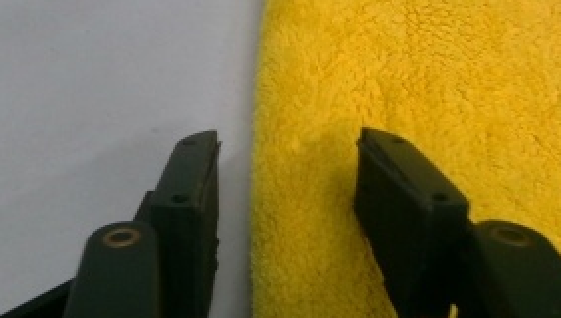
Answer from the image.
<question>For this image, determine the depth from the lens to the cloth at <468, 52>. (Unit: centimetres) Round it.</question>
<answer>12</answer>
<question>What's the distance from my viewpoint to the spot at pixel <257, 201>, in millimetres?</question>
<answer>97</answer>
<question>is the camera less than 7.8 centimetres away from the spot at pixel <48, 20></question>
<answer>No.</answer>
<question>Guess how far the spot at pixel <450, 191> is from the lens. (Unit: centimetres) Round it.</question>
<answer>7</answer>
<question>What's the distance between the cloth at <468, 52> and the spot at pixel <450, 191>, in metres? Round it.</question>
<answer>0.07</answer>
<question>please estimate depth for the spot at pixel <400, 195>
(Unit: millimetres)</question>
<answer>79</answer>
